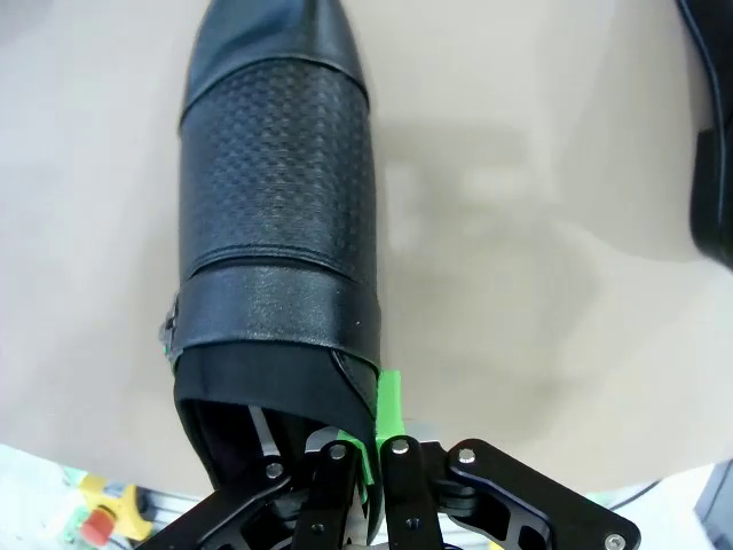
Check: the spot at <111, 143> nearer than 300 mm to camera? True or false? true
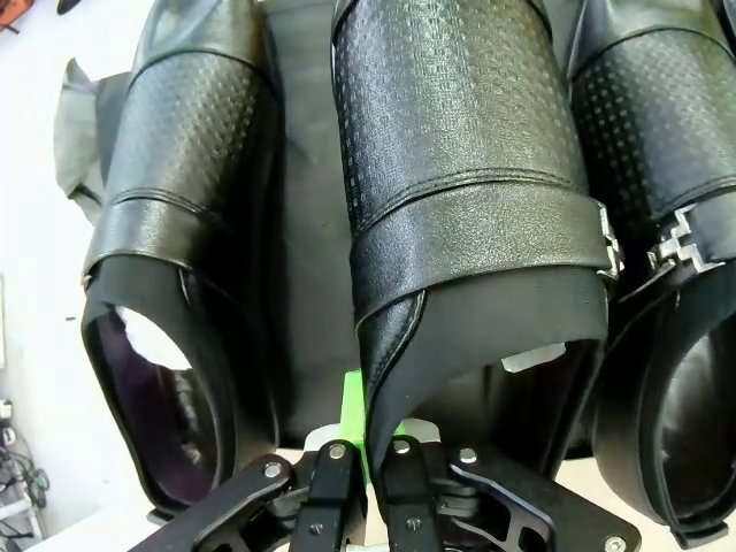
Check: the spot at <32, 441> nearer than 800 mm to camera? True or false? false
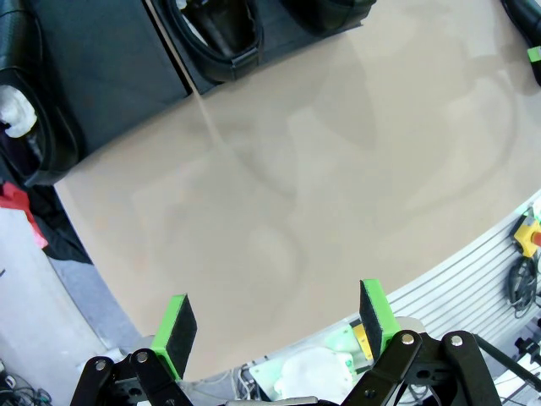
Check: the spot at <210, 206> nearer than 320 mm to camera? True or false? false
